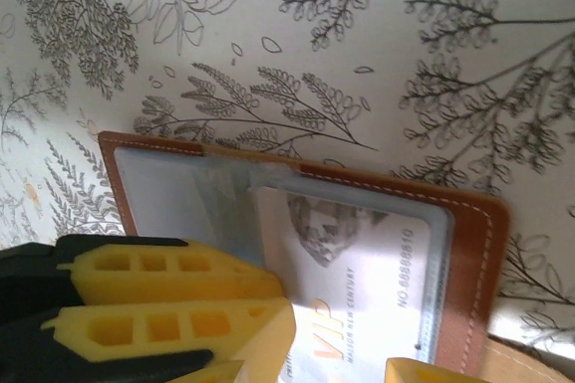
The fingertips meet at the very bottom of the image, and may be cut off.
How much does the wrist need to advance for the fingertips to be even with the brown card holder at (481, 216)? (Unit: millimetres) 13 mm
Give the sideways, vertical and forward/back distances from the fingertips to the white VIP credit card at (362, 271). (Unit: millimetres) right by 13 mm, up by 13 mm, forward by 26 mm
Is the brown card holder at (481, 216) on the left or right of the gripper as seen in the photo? right
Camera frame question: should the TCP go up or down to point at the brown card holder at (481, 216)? up
